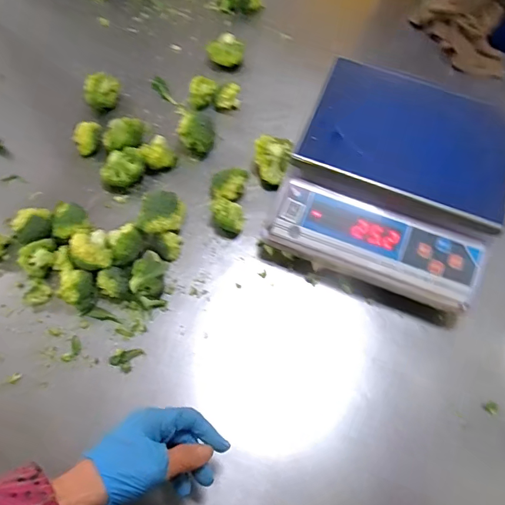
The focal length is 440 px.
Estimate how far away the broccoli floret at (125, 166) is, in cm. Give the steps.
Endpoints: (100, 169), (145, 168)
Actual size ≈ 6.5 cm
Size in the image = sqrt((145 - 100)^2 + (169 - 168)^2) = 45 px
Distance from the camera = focal length * actual size / size in the image = 440 * 6.5 / 45 = 63.6 cm
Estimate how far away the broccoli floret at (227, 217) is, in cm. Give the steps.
Endpoints: (227, 199), (227, 236)
Actual size ≈ 5.3 cm
Size in the image = 236 - 199 = 37 px
Distance from the camera = focal length * actual size / size in the image = 440 * 5.3 / 37 = 63.0 cm
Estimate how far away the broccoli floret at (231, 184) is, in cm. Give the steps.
Endpoints: (210, 184), (246, 184)
Actual size ≈ 5.2 cm
Size in the image = 246 - 210 = 36 px
Distance from the camera = focal length * actual size / size in the image = 440 * 5.2 / 36 = 63.6 cm
